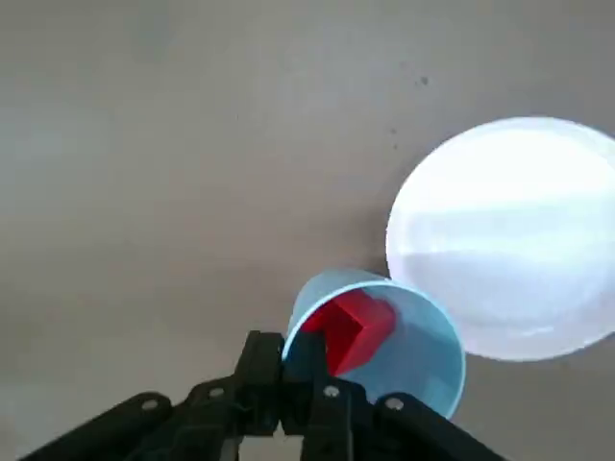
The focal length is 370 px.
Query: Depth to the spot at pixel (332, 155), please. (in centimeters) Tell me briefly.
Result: Estimated at 30.8 centimetres.
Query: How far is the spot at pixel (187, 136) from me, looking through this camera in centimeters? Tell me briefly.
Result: Around 34.1 centimetres.
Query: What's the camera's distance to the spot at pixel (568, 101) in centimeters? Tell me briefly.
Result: Around 25.5 centimetres.
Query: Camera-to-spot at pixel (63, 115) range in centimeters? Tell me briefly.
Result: About 37.2 centimetres.
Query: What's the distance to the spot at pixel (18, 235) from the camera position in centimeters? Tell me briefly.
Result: About 43.1 centimetres.
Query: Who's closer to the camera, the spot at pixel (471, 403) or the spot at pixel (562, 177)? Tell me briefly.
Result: The spot at pixel (562, 177), I think.
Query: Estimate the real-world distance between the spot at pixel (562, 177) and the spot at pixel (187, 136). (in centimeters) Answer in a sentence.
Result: I'd say 30.5 centimetres.
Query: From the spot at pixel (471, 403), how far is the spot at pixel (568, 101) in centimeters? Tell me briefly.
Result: About 25.7 centimetres.
